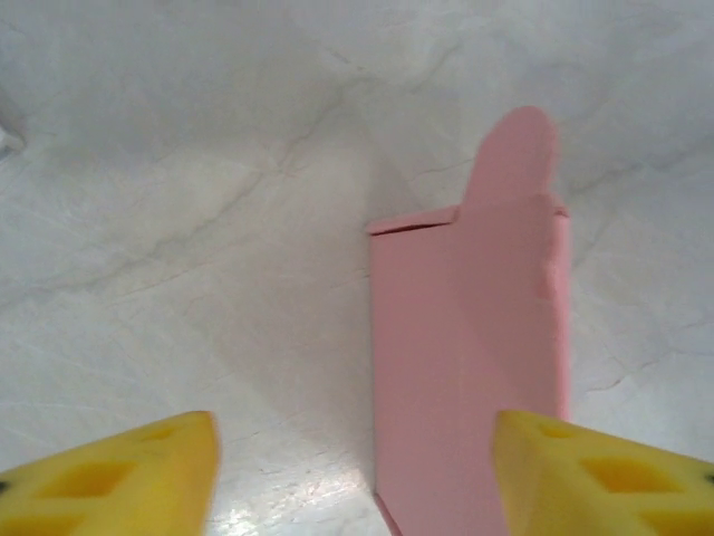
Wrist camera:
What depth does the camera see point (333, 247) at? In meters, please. approx. 0.23 m
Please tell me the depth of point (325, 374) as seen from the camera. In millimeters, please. approx. 234 mm
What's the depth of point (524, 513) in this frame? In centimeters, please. approx. 8 cm
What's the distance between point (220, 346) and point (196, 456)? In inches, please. approx. 6 in
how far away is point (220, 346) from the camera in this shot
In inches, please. approx. 9 in
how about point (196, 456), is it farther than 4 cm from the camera yes
